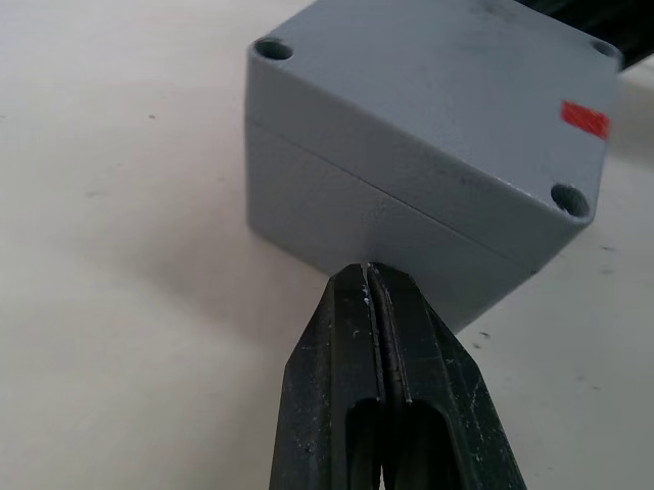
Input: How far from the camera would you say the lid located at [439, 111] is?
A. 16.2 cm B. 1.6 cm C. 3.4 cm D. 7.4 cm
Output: D
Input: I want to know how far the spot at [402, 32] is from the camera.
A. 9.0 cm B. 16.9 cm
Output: A
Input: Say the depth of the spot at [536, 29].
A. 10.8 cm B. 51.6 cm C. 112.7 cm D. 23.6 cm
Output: A
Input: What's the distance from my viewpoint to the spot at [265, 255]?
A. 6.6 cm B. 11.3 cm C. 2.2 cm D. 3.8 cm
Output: B
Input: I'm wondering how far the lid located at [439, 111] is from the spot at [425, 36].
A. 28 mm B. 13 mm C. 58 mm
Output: A
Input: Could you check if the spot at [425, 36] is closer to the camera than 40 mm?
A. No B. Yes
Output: A
